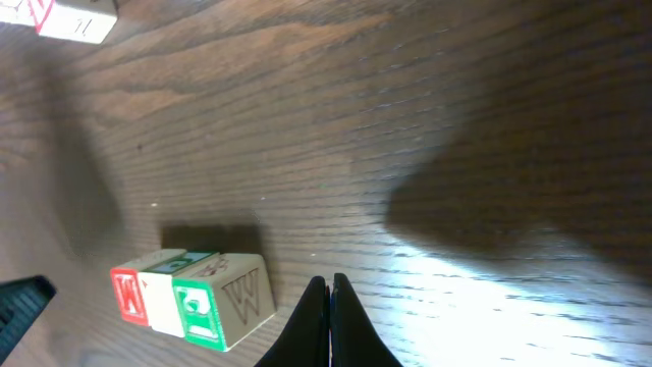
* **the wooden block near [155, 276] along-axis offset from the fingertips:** 4.7 centimeters
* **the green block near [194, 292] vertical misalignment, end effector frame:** down by 2.6 centimeters
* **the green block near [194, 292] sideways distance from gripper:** left by 5.3 centimeters
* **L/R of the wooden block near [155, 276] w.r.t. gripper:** left
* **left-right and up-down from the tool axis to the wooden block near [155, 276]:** left by 7.7 centimeters, down by 3.1 centimeters
